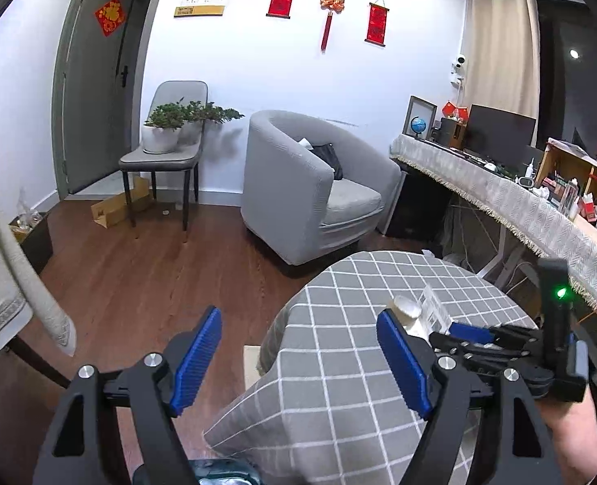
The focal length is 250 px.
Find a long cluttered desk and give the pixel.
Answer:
(523,206)

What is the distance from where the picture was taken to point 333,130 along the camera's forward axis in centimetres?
136.6

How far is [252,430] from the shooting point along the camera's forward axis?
22.0 cm

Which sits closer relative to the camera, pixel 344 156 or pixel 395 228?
pixel 344 156

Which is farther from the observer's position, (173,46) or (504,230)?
(173,46)

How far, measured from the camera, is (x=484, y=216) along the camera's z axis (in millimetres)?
1275

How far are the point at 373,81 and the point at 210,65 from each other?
1031 millimetres

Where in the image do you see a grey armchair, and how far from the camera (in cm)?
(311,186), 84.3 cm

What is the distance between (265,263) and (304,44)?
1.306 meters

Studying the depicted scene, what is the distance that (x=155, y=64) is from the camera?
1058 millimetres

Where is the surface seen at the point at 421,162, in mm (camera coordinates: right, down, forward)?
(740, -485, 1324)

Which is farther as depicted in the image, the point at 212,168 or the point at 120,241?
the point at 212,168

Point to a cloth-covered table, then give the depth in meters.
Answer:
(340,362), 0.227 meters

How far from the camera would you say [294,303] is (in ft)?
0.961

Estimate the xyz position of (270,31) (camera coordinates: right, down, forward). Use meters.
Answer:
(-0.165, -1.250, 1.085)

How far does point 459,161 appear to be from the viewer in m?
1.030

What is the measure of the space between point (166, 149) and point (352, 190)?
3.200ft

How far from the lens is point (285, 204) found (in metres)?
0.976

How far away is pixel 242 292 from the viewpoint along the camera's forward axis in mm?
1003

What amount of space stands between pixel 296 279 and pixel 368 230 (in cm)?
50.4
